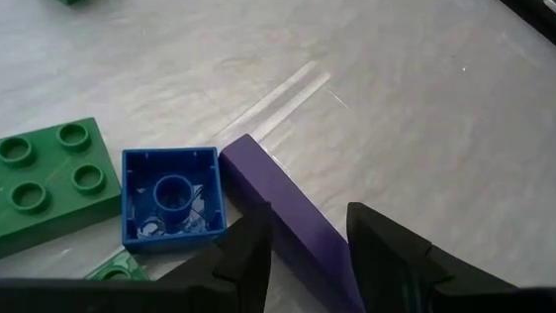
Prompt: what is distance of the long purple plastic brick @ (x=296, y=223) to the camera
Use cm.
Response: From the viewpoint of this photo, the long purple plastic brick @ (x=296, y=223) is 11.4 cm away.

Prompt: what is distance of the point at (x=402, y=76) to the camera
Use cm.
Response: From the viewpoint of this photo, the point at (x=402, y=76) is 20.3 cm away.

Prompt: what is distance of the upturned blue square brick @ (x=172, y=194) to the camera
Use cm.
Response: From the viewpoint of this photo, the upturned blue square brick @ (x=172, y=194) is 10.7 cm away.

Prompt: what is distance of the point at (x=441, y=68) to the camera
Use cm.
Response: From the viewpoint of this photo, the point at (x=441, y=68) is 22.2 cm away.

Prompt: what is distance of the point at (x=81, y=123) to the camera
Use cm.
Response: From the viewpoint of this photo, the point at (x=81, y=123) is 10.4 cm away.

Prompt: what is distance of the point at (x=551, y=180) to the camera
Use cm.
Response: From the viewpoint of this photo, the point at (x=551, y=180) is 20.6 cm away.

